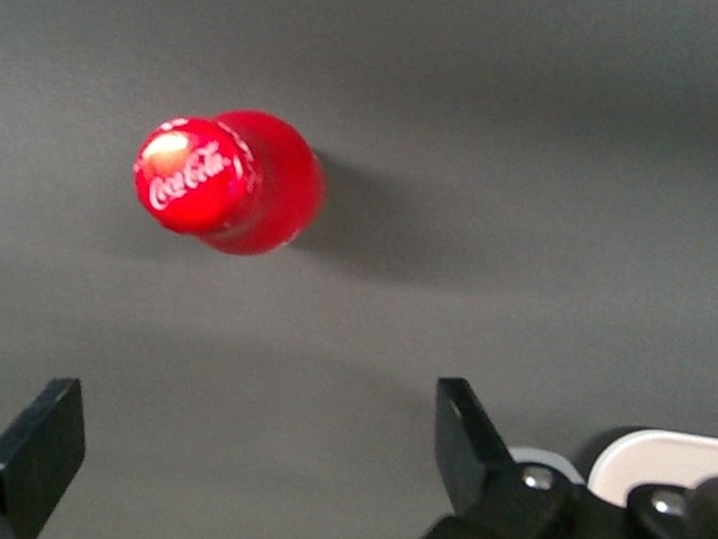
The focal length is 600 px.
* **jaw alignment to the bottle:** Left 0 centimeters, up 6 centimeters
